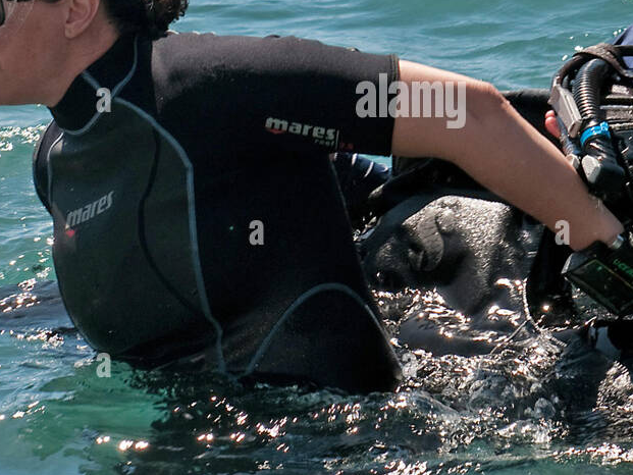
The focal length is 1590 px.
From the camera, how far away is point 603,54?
3877 millimetres

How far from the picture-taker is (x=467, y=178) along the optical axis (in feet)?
15.1

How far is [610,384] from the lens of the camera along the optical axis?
400cm

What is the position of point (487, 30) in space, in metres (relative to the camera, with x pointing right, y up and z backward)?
(0.81, 0.99, -7.49)

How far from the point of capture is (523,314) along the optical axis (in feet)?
14.0

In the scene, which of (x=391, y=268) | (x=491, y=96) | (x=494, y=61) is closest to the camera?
(x=491, y=96)

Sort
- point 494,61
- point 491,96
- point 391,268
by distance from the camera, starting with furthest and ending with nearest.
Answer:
point 494,61 > point 391,268 > point 491,96

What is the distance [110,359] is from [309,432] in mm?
612

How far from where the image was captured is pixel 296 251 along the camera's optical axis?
3.81 m

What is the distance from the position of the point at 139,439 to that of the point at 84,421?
0.23 metres

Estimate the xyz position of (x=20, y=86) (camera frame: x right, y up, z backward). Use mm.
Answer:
(-716, 368, -3881)

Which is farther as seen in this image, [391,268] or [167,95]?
[391,268]

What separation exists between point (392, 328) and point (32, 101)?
45.1 inches

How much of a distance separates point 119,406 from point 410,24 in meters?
3.89

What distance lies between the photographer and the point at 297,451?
381cm

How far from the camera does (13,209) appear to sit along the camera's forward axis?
6.03 meters

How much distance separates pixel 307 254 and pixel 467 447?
614mm

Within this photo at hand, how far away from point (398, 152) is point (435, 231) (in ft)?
2.93

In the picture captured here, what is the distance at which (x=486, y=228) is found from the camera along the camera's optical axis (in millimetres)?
4427

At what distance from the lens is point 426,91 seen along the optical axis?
3520 millimetres

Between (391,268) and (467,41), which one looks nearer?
(391,268)

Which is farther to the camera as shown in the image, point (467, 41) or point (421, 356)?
point (467, 41)

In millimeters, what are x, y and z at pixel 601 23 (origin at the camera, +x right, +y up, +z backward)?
(1348, 1008, -7400)
